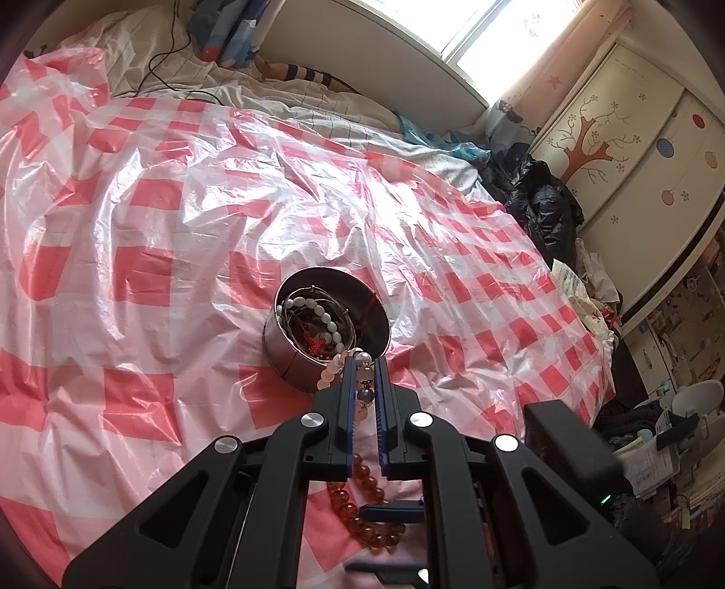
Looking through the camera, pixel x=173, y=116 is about 13.4 inches away.
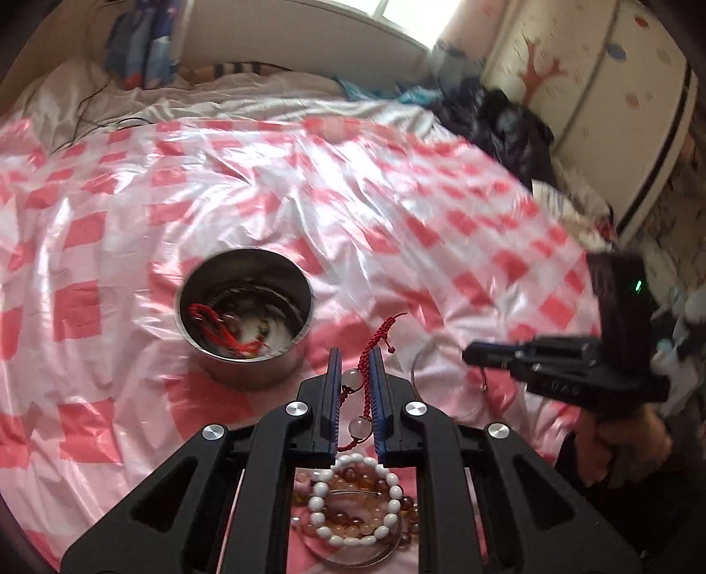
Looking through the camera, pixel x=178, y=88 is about 21.0 inches away.
